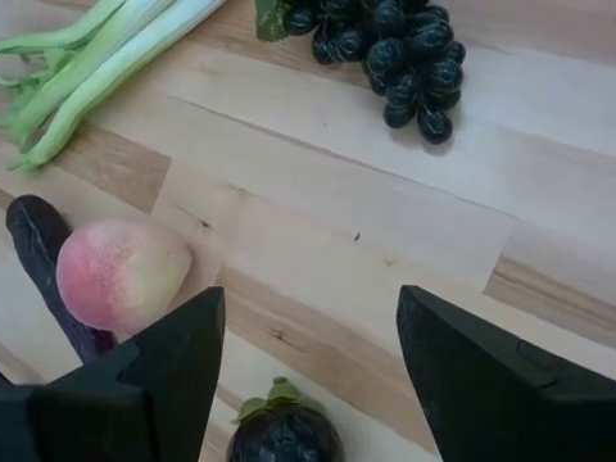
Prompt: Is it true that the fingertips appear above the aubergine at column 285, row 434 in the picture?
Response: Yes.

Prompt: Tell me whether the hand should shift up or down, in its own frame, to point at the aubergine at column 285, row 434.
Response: Down.

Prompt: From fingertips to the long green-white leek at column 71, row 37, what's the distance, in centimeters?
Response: 33.3 cm.

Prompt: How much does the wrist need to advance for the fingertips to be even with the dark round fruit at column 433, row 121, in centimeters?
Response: 13.6 cm.

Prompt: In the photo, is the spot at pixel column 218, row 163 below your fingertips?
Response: No.

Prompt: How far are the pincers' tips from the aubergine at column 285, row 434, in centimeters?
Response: 13.2 cm.

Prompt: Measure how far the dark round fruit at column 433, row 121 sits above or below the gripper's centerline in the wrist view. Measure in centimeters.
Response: Up by 3.2 cm.

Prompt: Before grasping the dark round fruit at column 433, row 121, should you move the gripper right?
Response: Yes.

